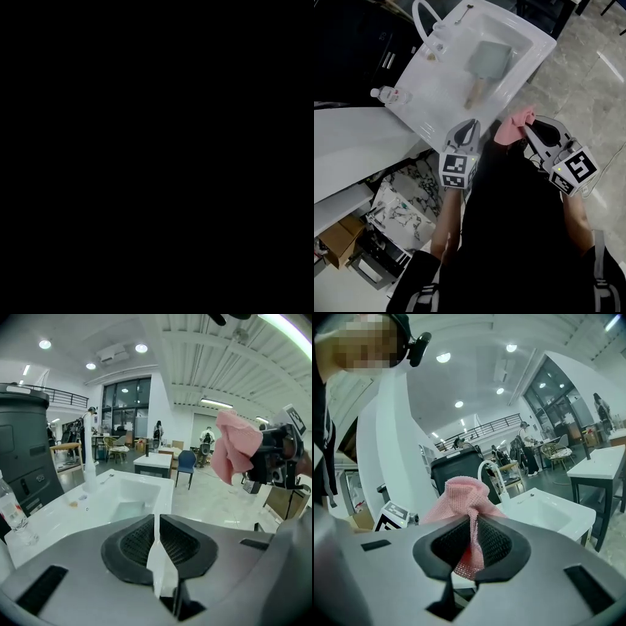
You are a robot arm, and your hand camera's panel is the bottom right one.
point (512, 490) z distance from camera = 1.67 m
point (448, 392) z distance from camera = 3.86 m
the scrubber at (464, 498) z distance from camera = 0.11 m
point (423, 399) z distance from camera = 3.75 m
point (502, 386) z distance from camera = 3.97 m
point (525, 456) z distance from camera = 2.48 m
